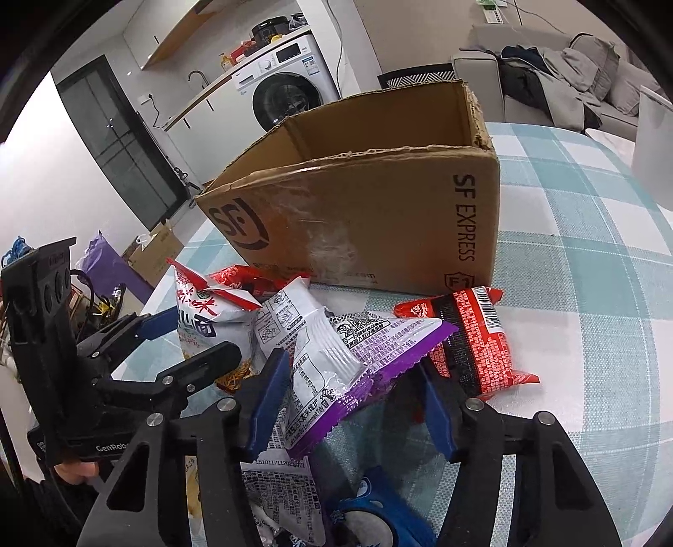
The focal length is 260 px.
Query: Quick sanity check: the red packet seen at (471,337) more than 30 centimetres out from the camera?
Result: no
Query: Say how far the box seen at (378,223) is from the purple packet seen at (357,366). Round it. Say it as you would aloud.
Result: eight centimetres
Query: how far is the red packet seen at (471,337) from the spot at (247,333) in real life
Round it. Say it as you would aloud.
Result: fourteen centimetres
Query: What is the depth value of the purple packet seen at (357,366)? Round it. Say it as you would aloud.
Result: ten centimetres
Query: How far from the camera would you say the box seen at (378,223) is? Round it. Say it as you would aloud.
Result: fourteen centimetres
